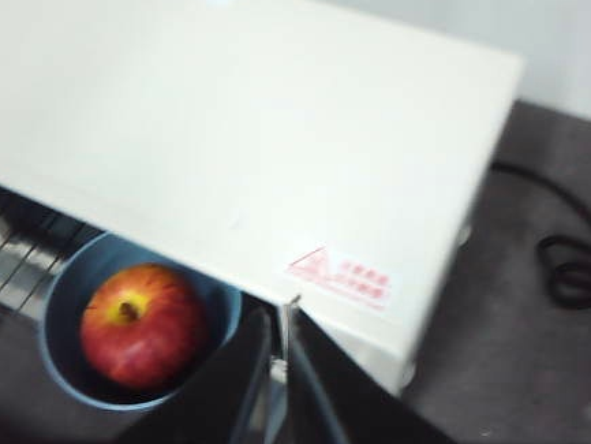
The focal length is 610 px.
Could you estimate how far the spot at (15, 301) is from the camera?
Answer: 0.503 m
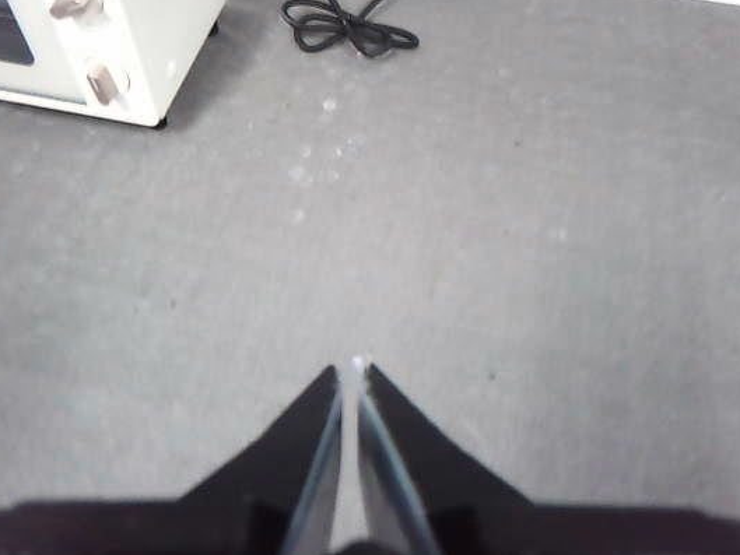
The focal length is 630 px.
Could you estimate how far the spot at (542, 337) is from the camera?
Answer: 0.497 m
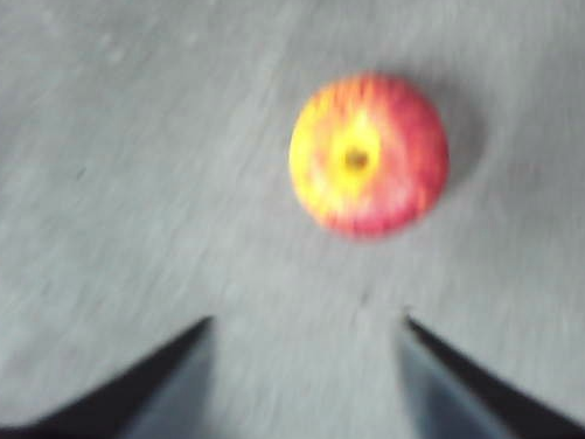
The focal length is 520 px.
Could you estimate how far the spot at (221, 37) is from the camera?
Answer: 0.316 m
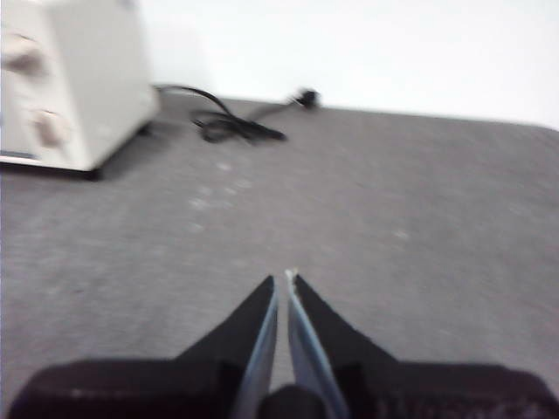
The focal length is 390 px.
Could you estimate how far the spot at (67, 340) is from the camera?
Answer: 0.303 m
